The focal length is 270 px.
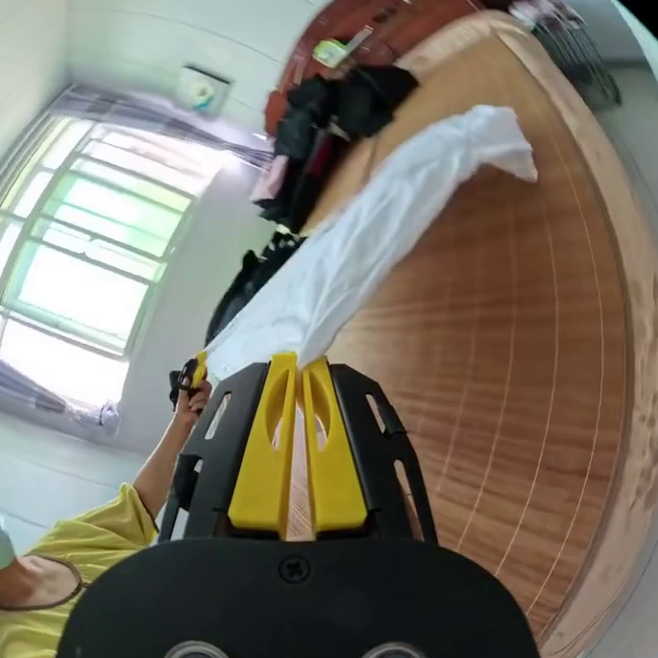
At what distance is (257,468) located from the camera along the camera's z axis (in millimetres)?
65

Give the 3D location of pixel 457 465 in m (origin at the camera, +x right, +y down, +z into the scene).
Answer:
(0.173, 0.171, 0.300)

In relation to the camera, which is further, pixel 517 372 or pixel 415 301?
pixel 415 301

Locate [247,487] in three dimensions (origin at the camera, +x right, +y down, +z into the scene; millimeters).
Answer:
(-21, 41, 60)

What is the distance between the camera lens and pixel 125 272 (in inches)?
71.24

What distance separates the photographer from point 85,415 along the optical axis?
145.2cm

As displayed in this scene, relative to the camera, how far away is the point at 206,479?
5.9 cm

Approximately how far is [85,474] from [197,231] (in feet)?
6.847

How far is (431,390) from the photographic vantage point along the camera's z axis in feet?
1.284

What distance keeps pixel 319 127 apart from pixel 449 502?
1.592 m

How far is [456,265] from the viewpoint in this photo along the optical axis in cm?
44.4

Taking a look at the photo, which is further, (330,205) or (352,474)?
(330,205)

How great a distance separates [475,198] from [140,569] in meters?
0.614

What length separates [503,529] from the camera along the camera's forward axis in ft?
0.691

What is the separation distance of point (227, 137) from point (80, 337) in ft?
7.241

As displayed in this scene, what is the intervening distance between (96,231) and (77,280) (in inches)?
17.56

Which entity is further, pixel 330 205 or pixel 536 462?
pixel 330 205

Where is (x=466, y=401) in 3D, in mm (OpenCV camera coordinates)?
(191, 93, 336)

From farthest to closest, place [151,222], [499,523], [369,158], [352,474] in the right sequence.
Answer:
[151,222] > [369,158] > [499,523] > [352,474]

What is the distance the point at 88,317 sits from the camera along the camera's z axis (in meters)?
1.652

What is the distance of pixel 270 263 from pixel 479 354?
35.24 inches

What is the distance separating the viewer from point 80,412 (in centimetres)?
141.8

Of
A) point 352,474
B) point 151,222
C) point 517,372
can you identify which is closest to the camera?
point 352,474
